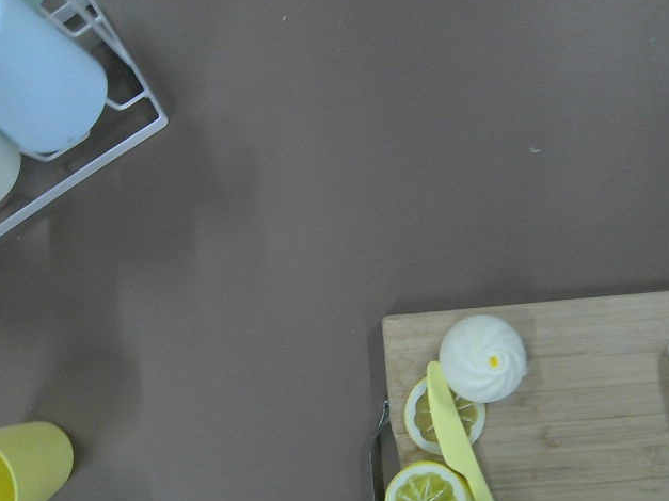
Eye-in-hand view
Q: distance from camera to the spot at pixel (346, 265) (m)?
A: Around 0.393 m.
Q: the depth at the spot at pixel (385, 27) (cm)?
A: Around 41.1 cm.
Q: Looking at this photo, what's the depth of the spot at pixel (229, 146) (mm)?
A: Around 408 mm.
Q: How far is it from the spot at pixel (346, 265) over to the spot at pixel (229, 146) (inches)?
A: Around 5.4 in.
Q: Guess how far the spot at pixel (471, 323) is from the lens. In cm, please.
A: Around 34.3 cm.
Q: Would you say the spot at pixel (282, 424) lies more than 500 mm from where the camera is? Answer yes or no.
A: No.
